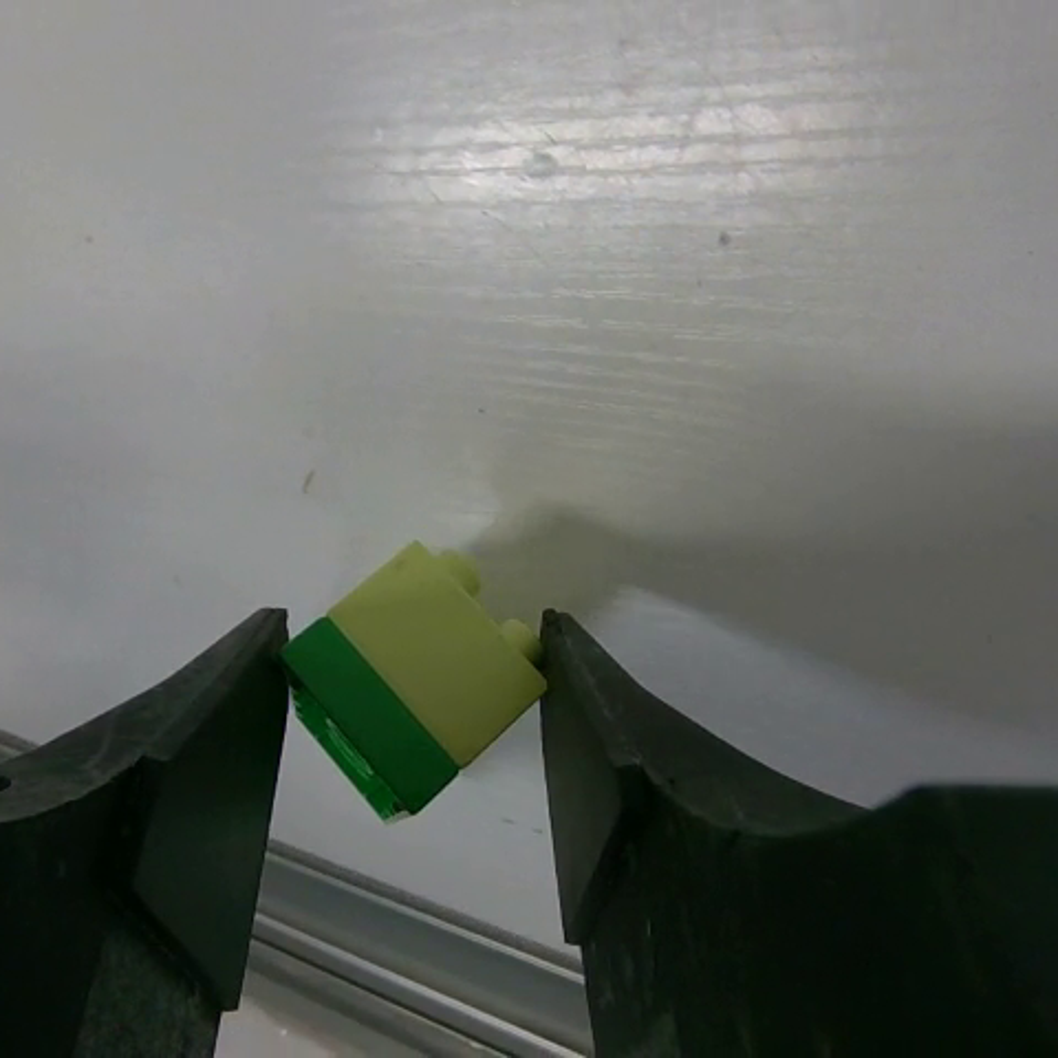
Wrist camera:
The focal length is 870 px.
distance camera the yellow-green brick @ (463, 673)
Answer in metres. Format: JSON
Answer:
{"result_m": 0.131}
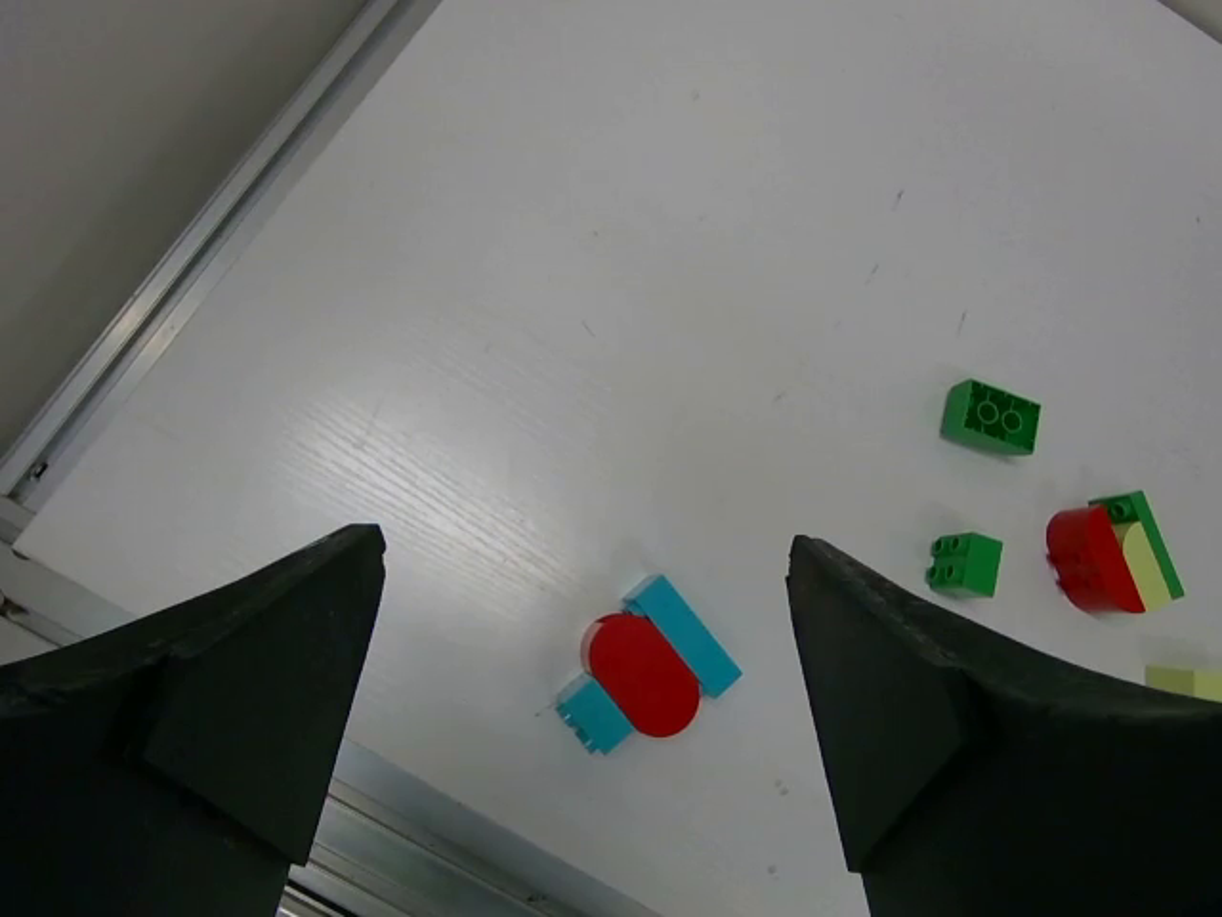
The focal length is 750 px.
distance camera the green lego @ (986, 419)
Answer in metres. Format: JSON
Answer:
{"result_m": 0.434}
